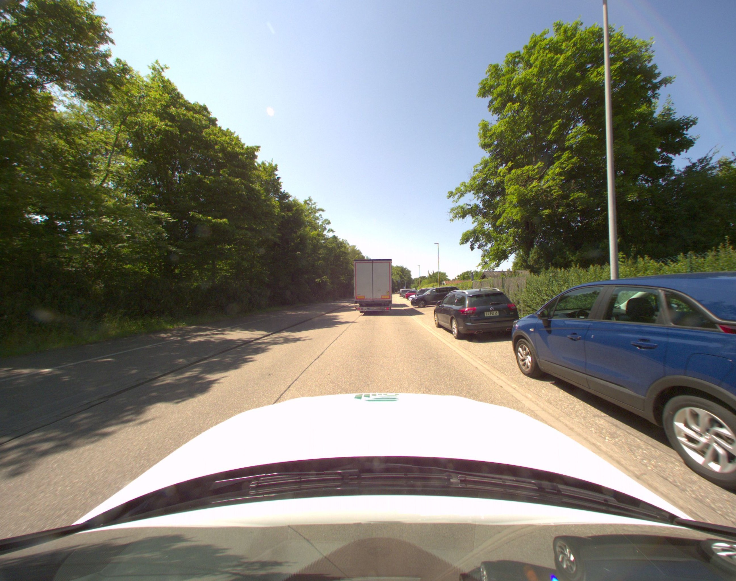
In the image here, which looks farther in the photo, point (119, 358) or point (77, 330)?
point (77, 330)

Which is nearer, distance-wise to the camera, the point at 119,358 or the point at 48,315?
the point at 119,358

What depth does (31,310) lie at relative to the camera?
9136mm

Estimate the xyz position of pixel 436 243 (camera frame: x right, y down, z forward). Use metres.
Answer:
(9.59, -6.79, 41.40)

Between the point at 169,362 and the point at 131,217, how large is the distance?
221 inches

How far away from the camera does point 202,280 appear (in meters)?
19.7

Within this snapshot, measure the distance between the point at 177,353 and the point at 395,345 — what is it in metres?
6.07

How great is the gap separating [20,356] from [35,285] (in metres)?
4.75

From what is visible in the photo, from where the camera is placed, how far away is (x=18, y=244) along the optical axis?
44.5 ft

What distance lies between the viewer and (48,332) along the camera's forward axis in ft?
30.6

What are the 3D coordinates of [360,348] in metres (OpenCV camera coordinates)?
(-0.34, 1.59, 7.41)

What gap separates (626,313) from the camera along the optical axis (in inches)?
119

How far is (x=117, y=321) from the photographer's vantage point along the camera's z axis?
1088 centimetres

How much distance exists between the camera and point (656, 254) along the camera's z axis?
489 inches

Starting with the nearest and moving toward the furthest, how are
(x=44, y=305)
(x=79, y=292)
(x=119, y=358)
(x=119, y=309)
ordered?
(x=119, y=358)
(x=44, y=305)
(x=79, y=292)
(x=119, y=309)

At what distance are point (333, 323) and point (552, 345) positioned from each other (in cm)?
1140

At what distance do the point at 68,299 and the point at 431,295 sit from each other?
21613mm

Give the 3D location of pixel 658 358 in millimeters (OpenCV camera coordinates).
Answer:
(2483, 595, 2398)

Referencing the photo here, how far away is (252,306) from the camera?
69.5ft

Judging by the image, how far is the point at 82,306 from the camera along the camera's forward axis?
1024 centimetres

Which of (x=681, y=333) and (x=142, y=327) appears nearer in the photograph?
(x=681, y=333)

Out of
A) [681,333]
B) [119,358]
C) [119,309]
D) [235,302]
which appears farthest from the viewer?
[235,302]

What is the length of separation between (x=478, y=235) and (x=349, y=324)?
37.7ft
